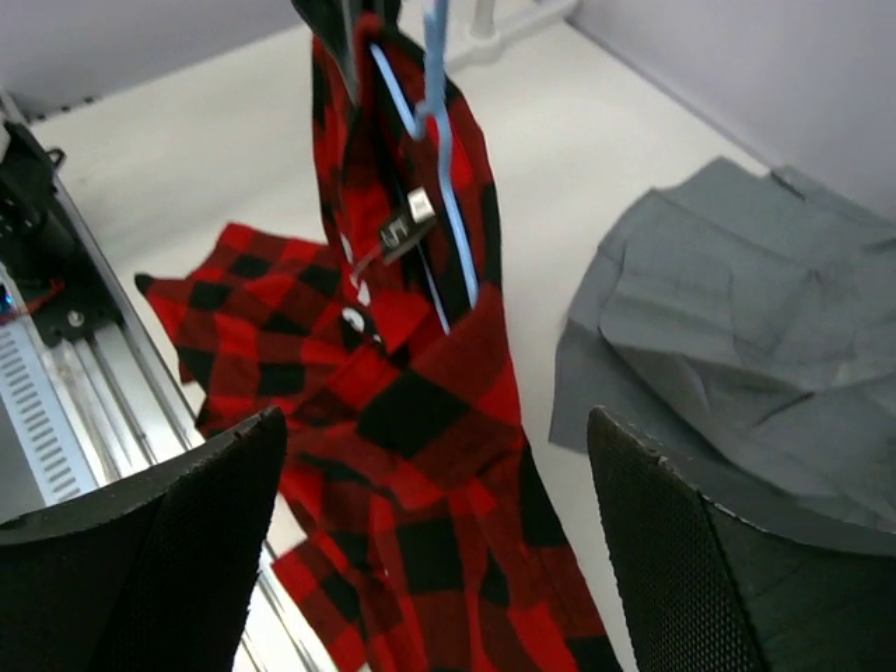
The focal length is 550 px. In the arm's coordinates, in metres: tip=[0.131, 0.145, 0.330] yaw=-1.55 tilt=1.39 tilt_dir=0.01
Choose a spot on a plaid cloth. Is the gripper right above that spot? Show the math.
Plaid cloth: at (434, 563)
Going straight down, the gripper lands at: (426, 483)
Offset right in the picture ≈ 0.009 m
Offset up in the picture ≈ -0.015 m
Picture right, in the arm's axes = (cos(yaw), sin(yaw)) = (cos(-1.55), sin(-1.55)) = (0.021, -1.000)
Picture up, in the arm's axes = (-sin(yaw), cos(yaw)) = (1.000, 0.021)
Move = offset right * picture right + offset up * picture up = 0.009 * (0.021, -1.000) + (-0.015) * (1.000, 0.021) = (-0.015, -0.009) m
Goal = tip + move = (0.131, 0.145) + (-0.015, -0.009) = (0.116, 0.136) m
Distance to move = sqrt((-0.015)^2 + (-0.009)^2) = 0.017 m
Lined up (within 0.02 m)? 0.017 < 0.02, so yes
